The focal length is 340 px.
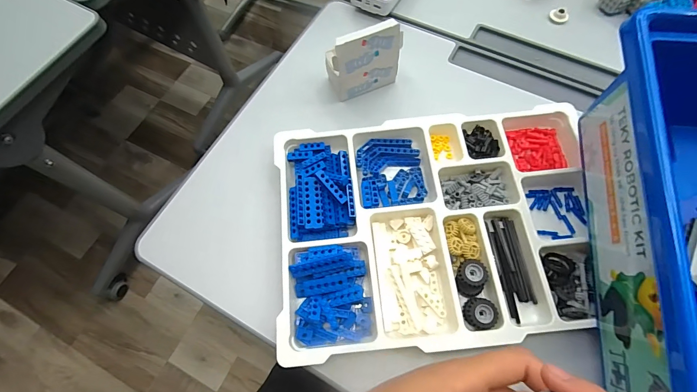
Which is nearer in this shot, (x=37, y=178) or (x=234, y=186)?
(x=234, y=186)

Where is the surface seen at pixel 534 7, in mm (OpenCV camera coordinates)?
(295, -298, 535)

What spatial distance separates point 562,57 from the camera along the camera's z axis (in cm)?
46.9

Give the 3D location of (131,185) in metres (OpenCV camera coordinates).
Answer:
(-0.739, -0.036, 1.150)

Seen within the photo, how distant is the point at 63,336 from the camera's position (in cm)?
99.4

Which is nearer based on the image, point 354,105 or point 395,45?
point 395,45

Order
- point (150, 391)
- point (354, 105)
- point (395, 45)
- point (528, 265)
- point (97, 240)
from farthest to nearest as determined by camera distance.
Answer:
point (97, 240)
point (150, 391)
point (354, 105)
point (395, 45)
point (528, 265)

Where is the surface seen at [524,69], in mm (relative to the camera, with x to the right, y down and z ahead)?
(249, -178, 478)

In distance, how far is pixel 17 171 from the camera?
928 mm

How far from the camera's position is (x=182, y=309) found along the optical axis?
96.3cm

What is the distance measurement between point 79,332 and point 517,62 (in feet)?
4.338

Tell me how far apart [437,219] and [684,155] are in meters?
0.273

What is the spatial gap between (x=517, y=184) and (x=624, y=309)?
154 mm

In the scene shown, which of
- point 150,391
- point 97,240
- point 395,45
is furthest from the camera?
point 97,240

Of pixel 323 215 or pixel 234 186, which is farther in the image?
pixel 234 186

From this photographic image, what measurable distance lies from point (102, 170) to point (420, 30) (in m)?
1.119

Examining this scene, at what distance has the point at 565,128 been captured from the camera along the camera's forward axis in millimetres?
426

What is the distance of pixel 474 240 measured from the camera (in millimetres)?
374

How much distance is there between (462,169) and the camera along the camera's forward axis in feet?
1.321

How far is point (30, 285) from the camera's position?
1016mm

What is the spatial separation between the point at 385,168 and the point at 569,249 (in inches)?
9.04

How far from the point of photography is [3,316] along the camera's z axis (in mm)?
977

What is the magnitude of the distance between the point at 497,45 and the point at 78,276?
127.9 centimetres
